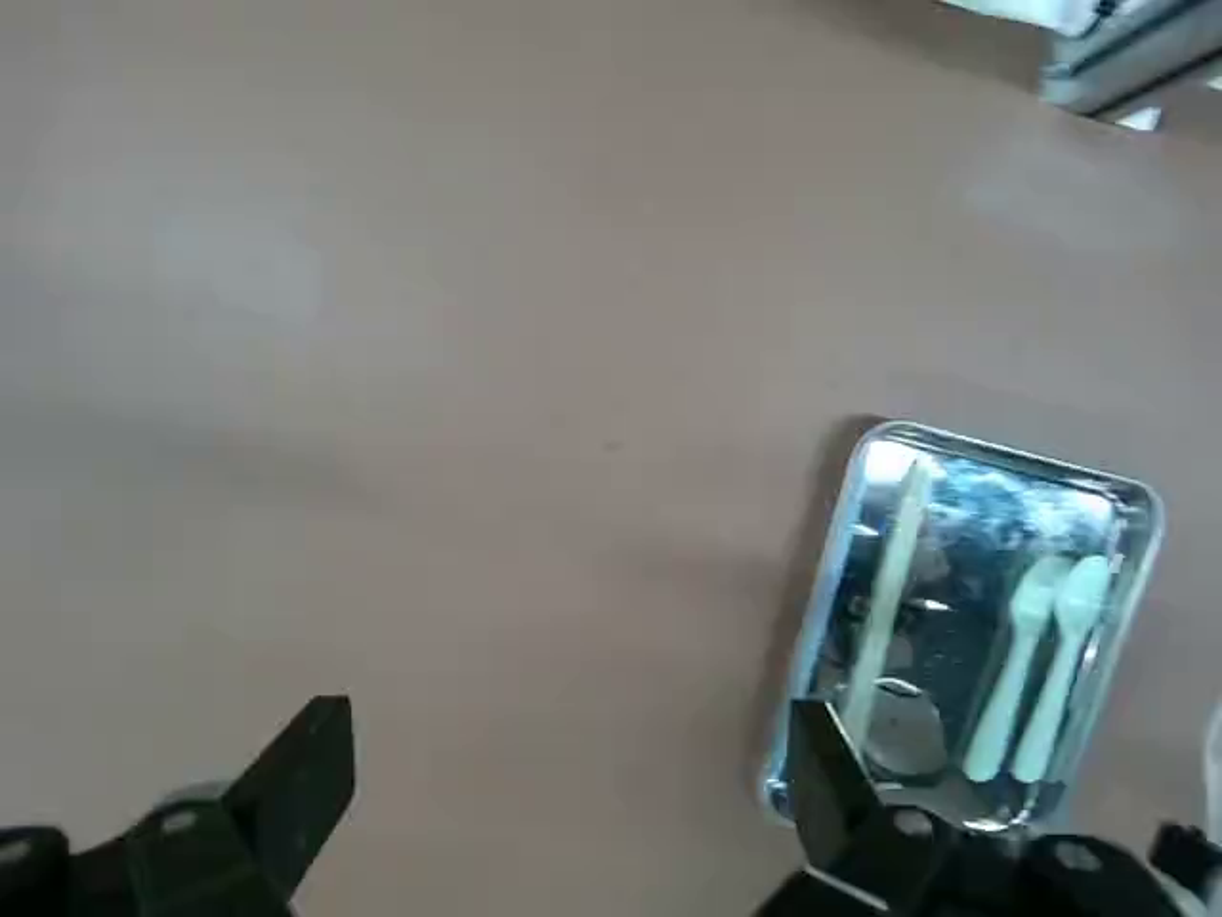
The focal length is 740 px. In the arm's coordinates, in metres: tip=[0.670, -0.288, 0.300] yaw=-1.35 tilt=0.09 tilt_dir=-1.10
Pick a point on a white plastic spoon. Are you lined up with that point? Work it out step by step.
White plastic spoon: pixel (1083, 591)
Where the gripper would land: (567, 500)
Gap right in the picture: about 0.330 m
Gap up in the picture: about -0.062 m
Picture right, in the arm's axes = (cos(yaw), sin(yaw)) = (cos(-1.35), sin(-1.35)) = (0.219, -0.976)
Picture up, in the arm's axes = (-sin(yaw), cos(yaw)) = (0.976, 0.219)
Move = gap right * picture right + gap up * picture up = 0.330 * (0.219, -0.976) + (-0.062) * (0.976, 0.219) = (0.012, -0.336) m
Target = tip + move = (0.670, -0.288) + (0.012, -0.336) = (0.682, -0.624) m
Distance to move = sqrt(0.012^2 + (-0.336)^2) = 0.336 m
Lined up (within 0.02 m)? 0.336 >= 0.02, so no
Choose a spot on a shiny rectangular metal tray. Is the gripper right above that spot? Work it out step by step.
Shiny rectangular metal tray: pixel (1007, 507)
Where the gripper would land: (567, 500)
Gap right in the picture: about 0.279 m
Gap up in the picture: about -0.007 m
Picture right, in the arm's axes = (cos(yaw), sin(yaw)) = (cos(-1.35), sin(-1.35)) = (0.219, -0.976)
Picture up, in the arm's axes = (-sin(yaw), cos(yaw)) = (0.976, 0.219)
Move = gap right * picture right + gap up * picture up = 0.279 * (0.219, -0.976) + (-0.007) * (0.976, 0.219) = (0.054, -0.274) m
Target = tip + move = (0.670, -0.288) + (0.054, -0.274) = (0.724, -0.562) m
Distance to move = sqrt(0.054^2 + (-0.274)^2) = 0.279 m
Lined up (within 0.02 m)? 0.279 >= 0.02, so no
